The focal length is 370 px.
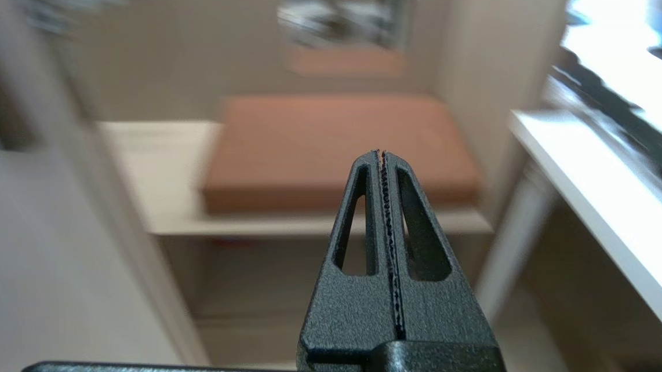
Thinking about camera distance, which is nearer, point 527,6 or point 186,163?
point 527,6

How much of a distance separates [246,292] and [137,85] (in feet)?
2.322

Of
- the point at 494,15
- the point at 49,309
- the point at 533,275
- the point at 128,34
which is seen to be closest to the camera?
the point at 49,309

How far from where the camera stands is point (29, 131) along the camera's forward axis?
0.402 m

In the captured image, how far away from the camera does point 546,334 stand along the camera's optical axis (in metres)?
1.103

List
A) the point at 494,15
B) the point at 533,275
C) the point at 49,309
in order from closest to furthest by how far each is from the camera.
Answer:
the point at 49,309 → the point at 494,15 → the point at 533,275

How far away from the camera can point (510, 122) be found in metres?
0.756

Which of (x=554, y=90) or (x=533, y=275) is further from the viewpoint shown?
(x=533, y=275)

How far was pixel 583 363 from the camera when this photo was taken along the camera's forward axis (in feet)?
3.419

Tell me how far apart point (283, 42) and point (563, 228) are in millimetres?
1236

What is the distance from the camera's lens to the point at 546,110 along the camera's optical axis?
0.682 metres

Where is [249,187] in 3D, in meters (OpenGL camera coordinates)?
(-0.184, -0.004, -0.853)

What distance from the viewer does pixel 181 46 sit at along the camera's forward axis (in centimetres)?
106.2

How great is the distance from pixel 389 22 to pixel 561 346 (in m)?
1.076

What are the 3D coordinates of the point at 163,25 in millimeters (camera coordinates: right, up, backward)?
(-455, 437, -1024)

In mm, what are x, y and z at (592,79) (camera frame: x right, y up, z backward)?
(501, 204, -693)

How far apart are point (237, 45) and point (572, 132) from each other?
2.846 feet

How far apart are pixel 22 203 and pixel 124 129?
0.780m

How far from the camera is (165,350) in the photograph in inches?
27.36

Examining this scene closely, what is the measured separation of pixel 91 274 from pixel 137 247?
11.1 cm

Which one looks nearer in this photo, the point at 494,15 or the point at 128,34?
the point at 494,15

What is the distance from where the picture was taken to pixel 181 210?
917 mm

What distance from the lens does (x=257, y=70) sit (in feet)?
3.659
